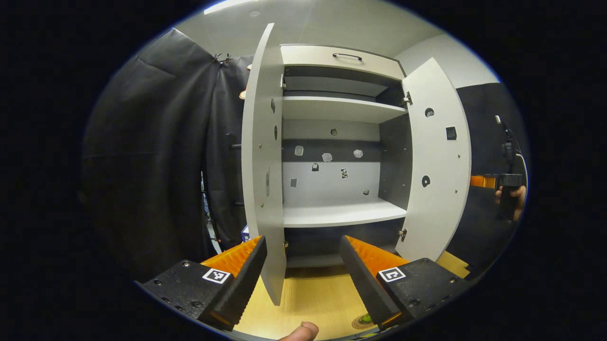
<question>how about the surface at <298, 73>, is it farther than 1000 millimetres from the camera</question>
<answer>nope</answer>
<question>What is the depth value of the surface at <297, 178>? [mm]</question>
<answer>699 millimetres</answer>
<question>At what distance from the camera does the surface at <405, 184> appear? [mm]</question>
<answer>491 millimetres</answer>
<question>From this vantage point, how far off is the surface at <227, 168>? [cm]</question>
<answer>75.4 centimetres</answer>
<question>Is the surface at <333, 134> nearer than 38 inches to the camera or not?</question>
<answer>yep</answer>
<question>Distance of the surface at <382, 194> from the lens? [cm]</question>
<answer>67.6 centimetres</answer>
